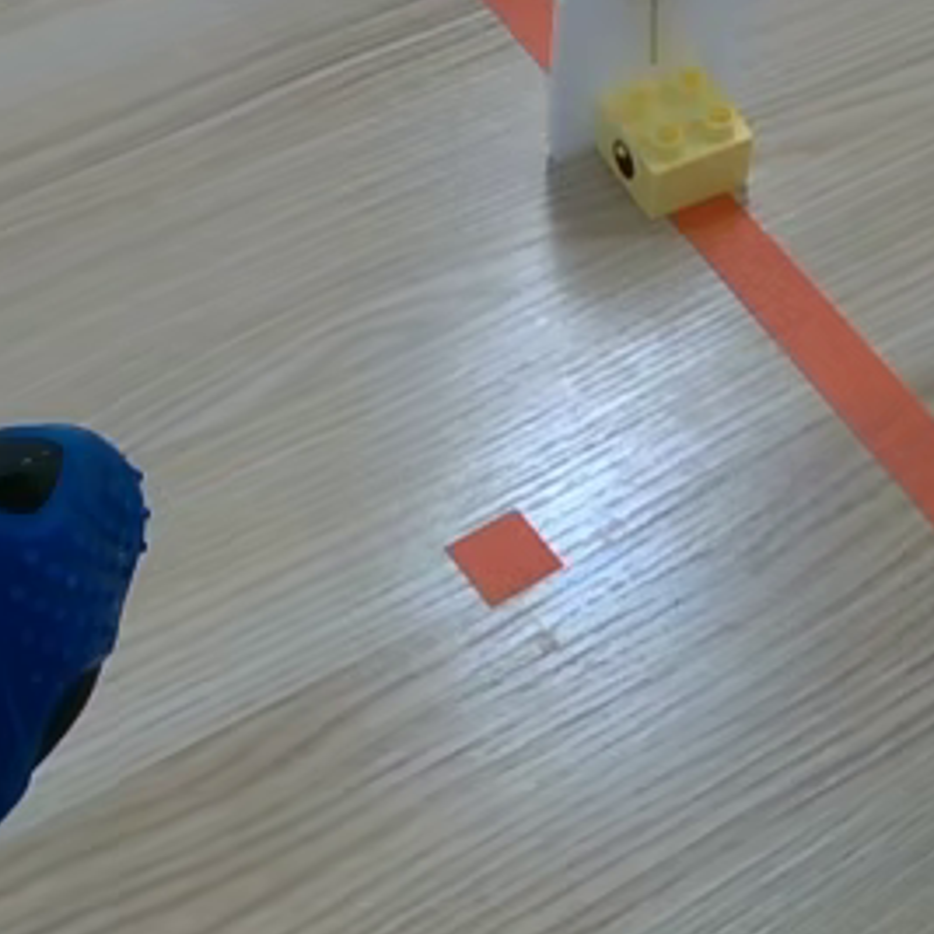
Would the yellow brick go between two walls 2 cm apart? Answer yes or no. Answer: No
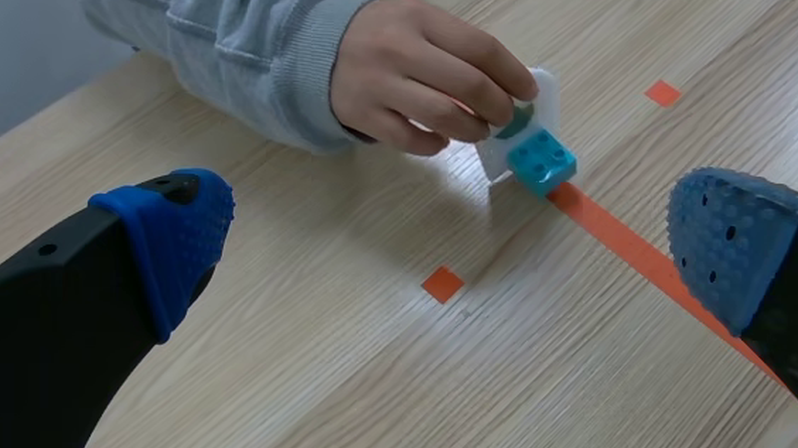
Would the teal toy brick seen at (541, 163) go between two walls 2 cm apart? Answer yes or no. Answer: No
